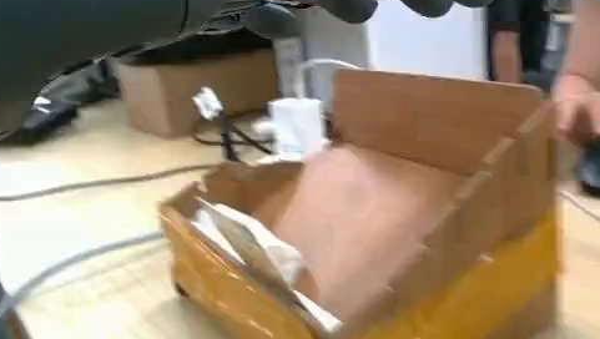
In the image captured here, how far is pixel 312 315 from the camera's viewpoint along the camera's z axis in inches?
8.94

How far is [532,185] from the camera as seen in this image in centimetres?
26.2

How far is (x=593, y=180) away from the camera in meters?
0.48

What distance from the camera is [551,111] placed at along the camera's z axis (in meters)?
0.26

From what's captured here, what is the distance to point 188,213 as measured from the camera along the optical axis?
37.2 centimetres

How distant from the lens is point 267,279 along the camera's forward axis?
0.809 feet
